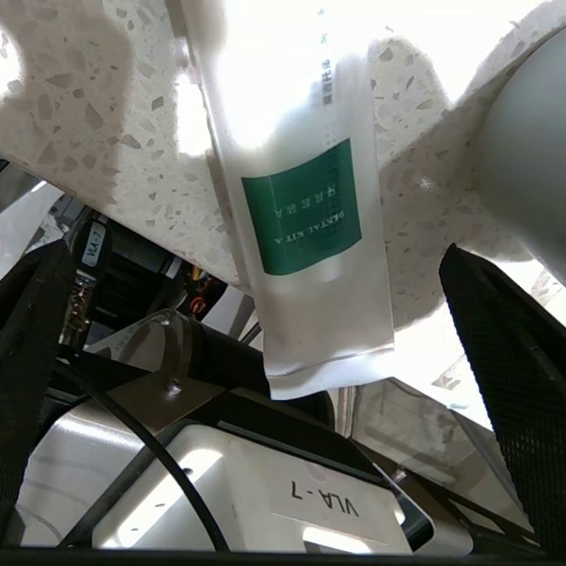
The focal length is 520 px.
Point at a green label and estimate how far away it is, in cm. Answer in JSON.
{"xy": [302, 199], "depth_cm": 11.8}
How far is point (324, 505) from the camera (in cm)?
32.3
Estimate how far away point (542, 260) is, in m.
0.122
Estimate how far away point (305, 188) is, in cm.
11.7
